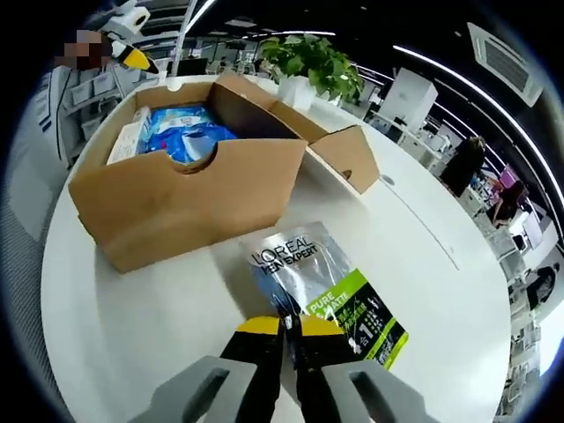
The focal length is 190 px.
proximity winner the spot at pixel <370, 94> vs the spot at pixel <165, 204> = The spot at pixel <165, 204>.
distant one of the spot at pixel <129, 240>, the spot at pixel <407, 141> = The spot at pixel <407, 141>.
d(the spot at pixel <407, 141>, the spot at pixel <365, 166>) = 318.2cm.
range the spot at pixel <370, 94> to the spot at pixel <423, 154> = 376.3cm.
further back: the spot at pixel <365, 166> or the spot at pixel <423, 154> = The spot at pixel <423, 154>.
